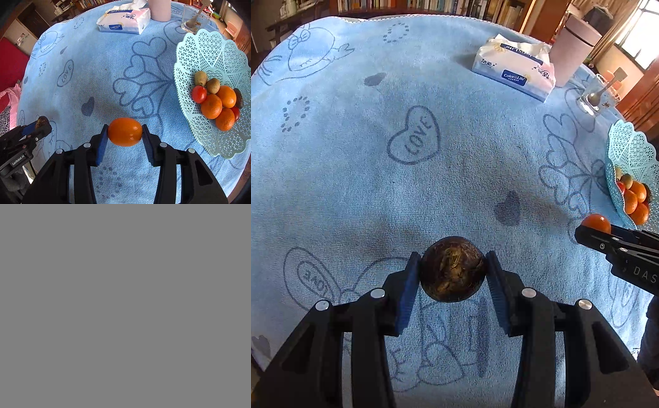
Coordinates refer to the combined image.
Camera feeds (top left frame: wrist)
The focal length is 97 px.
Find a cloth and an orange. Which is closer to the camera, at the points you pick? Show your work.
Cloth: pixel (97, 66), depth ≈ 19.2 cm
Orange: pixel (125, 132), depth ≈ 9.8 cm
Depths: 9.8 < 19.2
Closer to the camera: orange
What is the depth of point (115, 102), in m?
0.163
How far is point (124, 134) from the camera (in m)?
0.098
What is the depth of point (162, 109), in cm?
14.1
